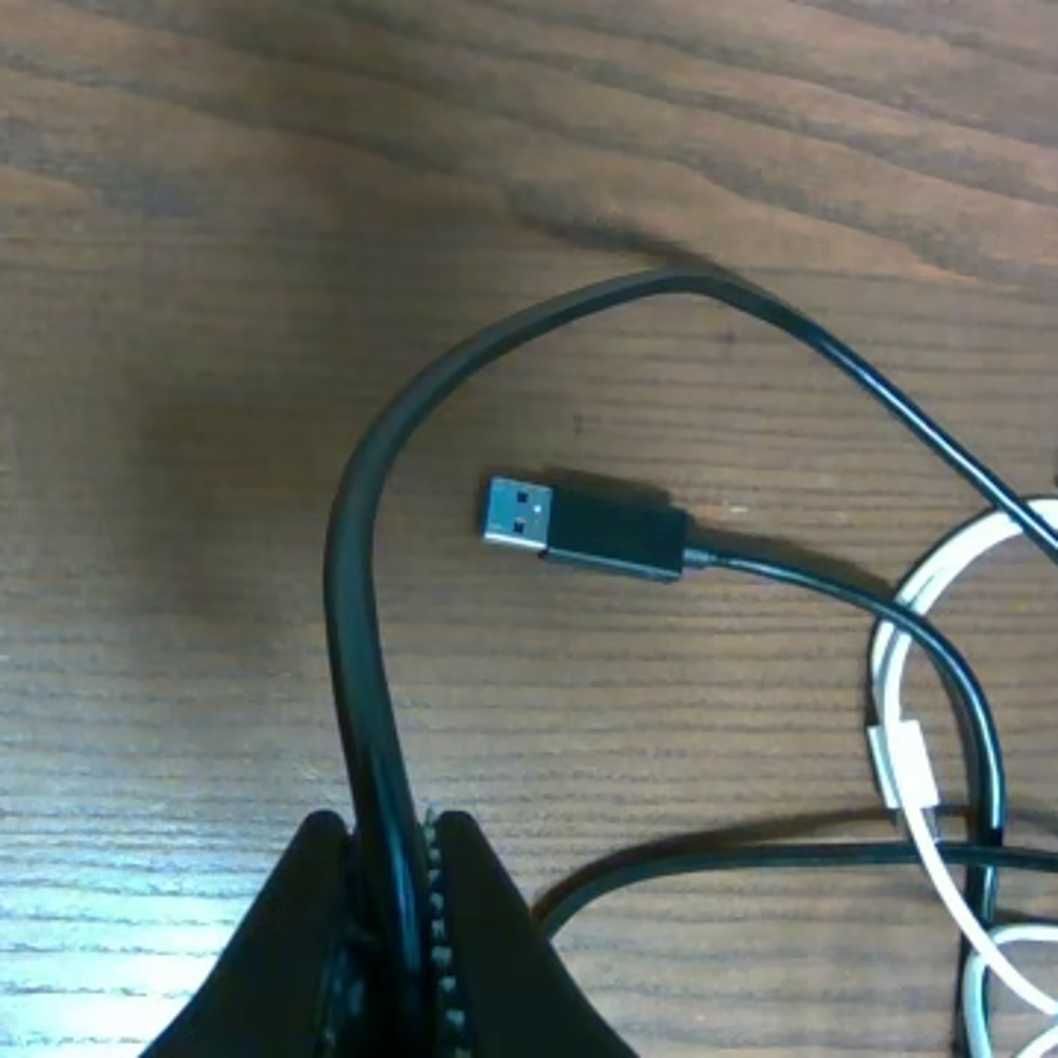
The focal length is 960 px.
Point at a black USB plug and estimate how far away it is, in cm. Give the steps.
Location: (583, 527)
Edges: (486, 511), (683, 544)
Apparent size = sqrt((683 - 486)**2 + (544 - 511)**2) = 200 px
Actual size ~ 4.0 cm
Depth = focal length * actual size / apparent size = 960 * 4.0 / 200 = 19.2 cm
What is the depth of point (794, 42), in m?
0.205
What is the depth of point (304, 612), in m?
0.178
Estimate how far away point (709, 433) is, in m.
0.196
